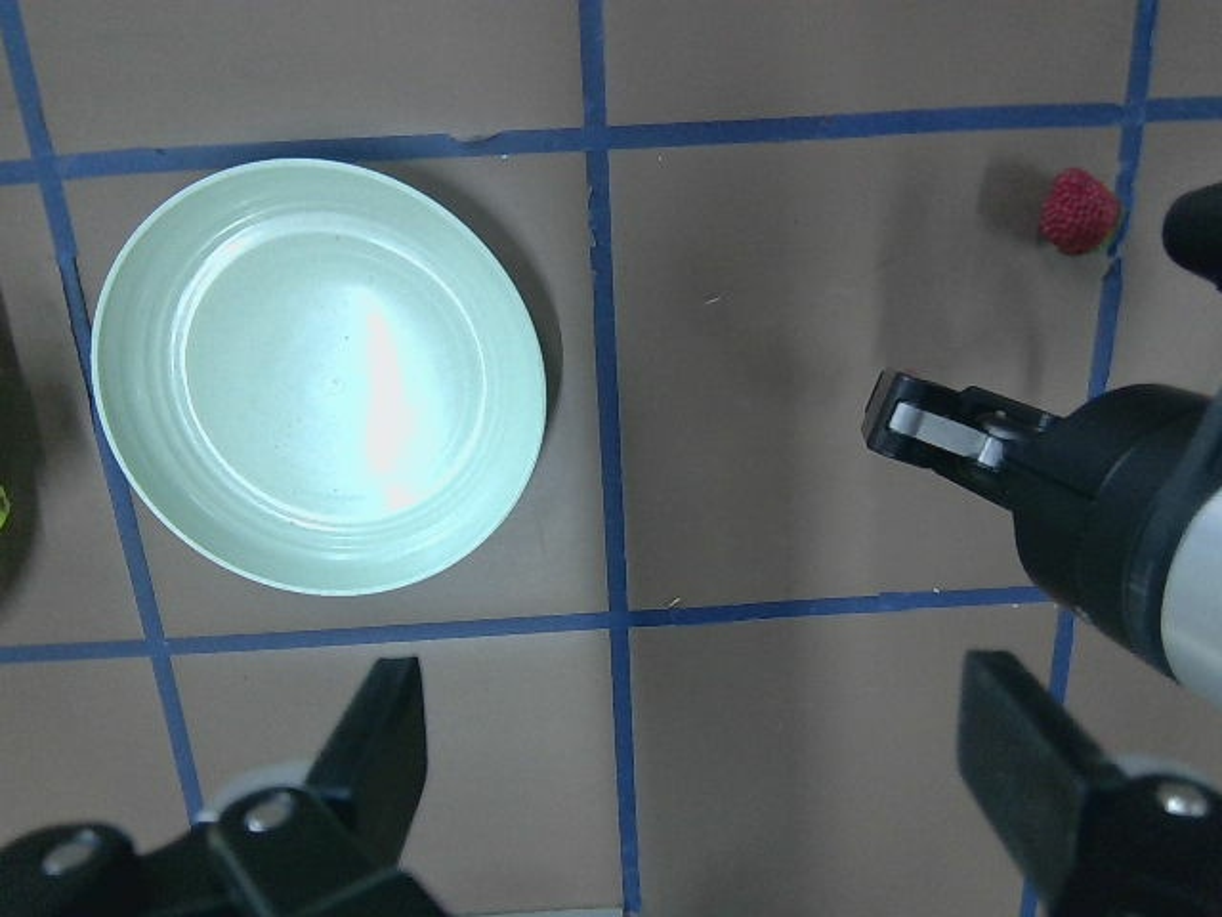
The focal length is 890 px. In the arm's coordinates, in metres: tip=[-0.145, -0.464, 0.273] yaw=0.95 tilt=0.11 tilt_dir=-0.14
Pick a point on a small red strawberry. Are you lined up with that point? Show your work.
Small red strawberry: pixel (1079, 218)
Going straight down, the gripper lands at: (631, 361)
Error right in the picture ≈ 0.194 m
Error up in the picture ≈ 0.064 m
Picture right, in the arm's axes = (cos(yaw), sin(yaw)) = (cos(0.95), sin(0.95)) = (0.582, 0.813)
Picture up, in the arm's axes = (-sin(yaw), cos(yaw)) = (-0.813, 0.582)
Move = error right × picture right + error up × picture up = 0.194 × (0.582, 0.813) + 0.064 × (-0.813, 0.582) = (0.061, 0.195) m
Target = tip + move = (-0.145, -0.464) + (0.061, 0.195) = (-0.084, -0.269) m
Distance to move = √(0.061² + 0.195²) = 0.204 m
Lined up (within 0.02 m)? 0.204 ≥ 0.02, so no
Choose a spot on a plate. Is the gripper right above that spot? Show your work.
Plate: pixel (319, 390)
Going straight down, the gripper lands at: (631, 361)
Error right in the picture ≈ -0.146 m
Error up in the picture ≈ -0.009 m
Picture right, in the arm's axes = (cos(yaw), sin(yaw)) = (cos(0.95), sin(0.95)) = (0.582, 0.813)
Picture up, in the arm's axes = (-sin(yaw), cos(yaw)) = (-0.813, 0.582)
Move = error right × picture right + error up × picture up = -0.146 × (0.582, 0.813) + (-0.009) × (-0.813, 0.582) = (-0.078, -0.124) m
Target = tip + move = (-0.145, -0.464) + (-0.078, -0.124) = (-0.223, -0.588) m
Distance to move = √((-0.078)² + (-0.124)²) = 0.146 m
Lined up (within 0.02 m)? 0.146 ≥ 0.02, so no
